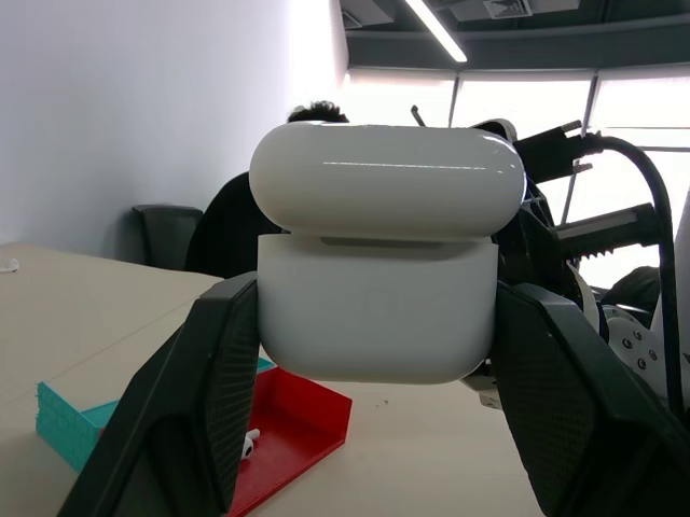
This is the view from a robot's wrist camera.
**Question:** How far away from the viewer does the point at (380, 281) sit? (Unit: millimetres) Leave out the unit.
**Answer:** 86

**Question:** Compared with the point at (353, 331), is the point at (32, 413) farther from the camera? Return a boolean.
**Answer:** true

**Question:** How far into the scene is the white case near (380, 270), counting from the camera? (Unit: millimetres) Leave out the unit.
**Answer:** 86

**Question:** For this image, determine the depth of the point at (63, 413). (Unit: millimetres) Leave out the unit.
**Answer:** 272

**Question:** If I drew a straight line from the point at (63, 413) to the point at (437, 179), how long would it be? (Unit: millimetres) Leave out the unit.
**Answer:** 301

